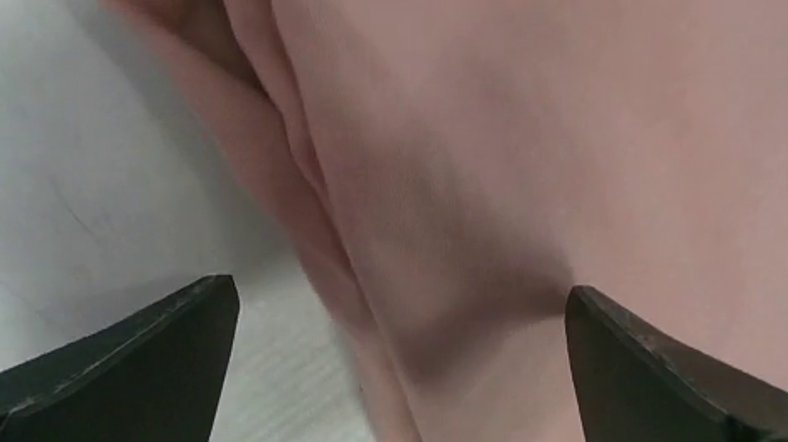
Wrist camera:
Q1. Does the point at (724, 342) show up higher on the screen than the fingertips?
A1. no

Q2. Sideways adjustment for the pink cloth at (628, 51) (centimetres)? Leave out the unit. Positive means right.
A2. 5

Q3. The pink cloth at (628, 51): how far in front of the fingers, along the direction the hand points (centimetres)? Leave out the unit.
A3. 5

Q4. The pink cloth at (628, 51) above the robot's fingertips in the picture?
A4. yes

